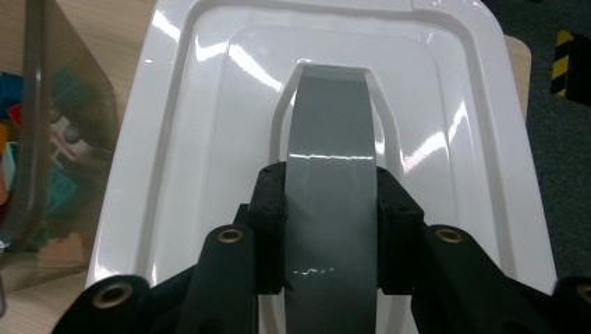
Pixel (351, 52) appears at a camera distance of 0.167 meters.
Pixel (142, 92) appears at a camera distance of 0.132 meters.
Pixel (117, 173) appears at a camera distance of 0.112 meters.
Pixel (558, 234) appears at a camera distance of 0.953 meters.
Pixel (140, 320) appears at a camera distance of 0.054 meters.
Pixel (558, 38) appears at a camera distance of 1.255 meters.
